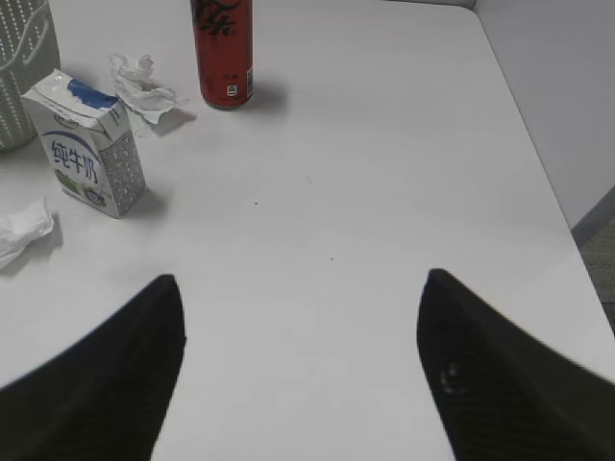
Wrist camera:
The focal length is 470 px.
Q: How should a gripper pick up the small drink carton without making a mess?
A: Grip it gently by its sides and keep it upright, since squeezing too hard could crush it and spill what's inside.
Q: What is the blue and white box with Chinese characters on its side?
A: A carton of pure milk
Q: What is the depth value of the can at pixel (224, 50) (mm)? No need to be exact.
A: 439 mm
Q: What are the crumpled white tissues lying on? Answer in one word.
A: Table
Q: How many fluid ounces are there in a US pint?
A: There are 16 US fluid ounces in a US pint.
